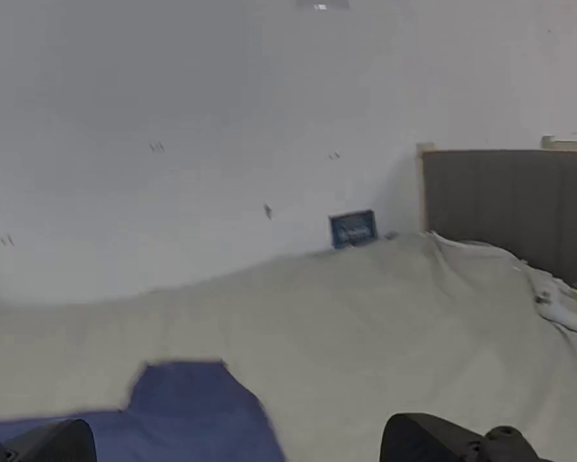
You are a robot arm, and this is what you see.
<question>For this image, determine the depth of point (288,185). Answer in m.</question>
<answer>The camera is 1.307 m from point (288,185).</answer>
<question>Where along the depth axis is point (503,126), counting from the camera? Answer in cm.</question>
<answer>That's 149.1 cm.</answer>
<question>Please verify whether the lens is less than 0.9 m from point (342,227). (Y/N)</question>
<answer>N</answer>
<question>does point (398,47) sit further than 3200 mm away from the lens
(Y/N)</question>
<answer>N</answer>
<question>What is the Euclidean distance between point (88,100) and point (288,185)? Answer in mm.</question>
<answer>773 mm or so.</answer>
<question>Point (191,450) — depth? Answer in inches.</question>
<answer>Its depth is about 17.1 in.</answer>
